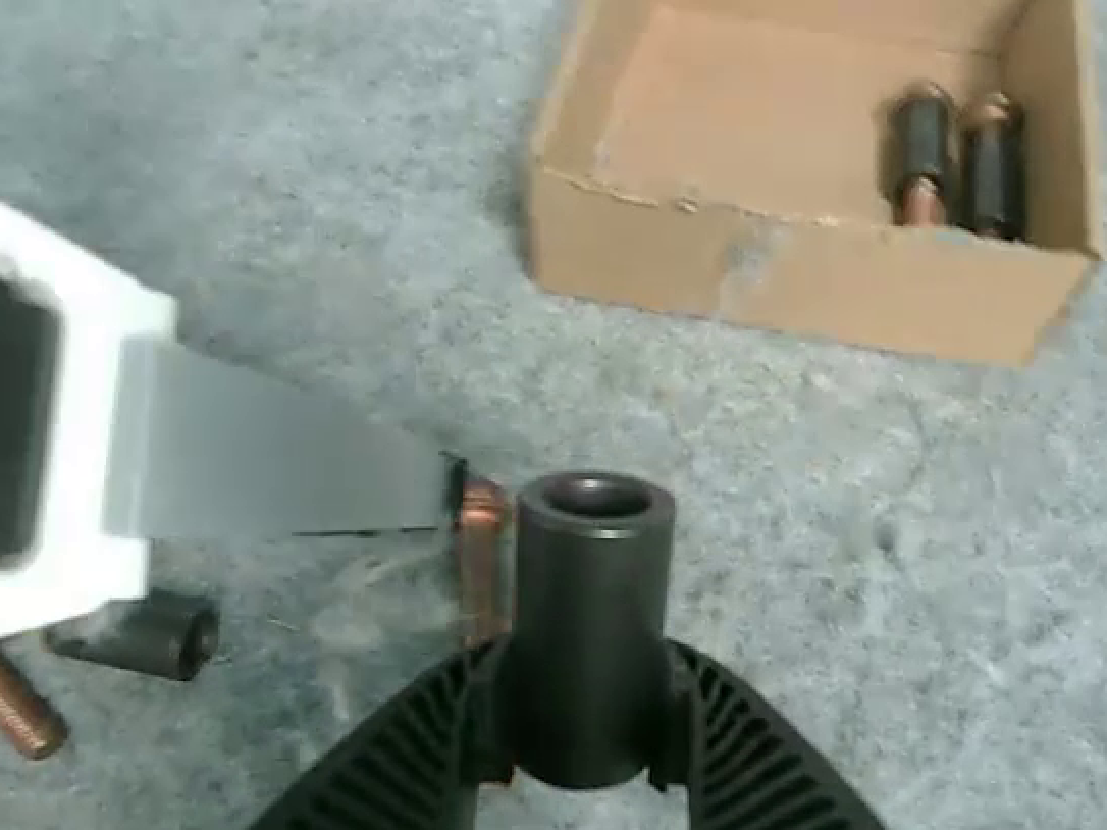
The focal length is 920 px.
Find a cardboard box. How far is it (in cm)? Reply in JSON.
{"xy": [706, 168], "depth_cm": 31.1}
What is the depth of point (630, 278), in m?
0.268
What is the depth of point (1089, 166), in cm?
24.7
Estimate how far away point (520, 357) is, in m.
0.272
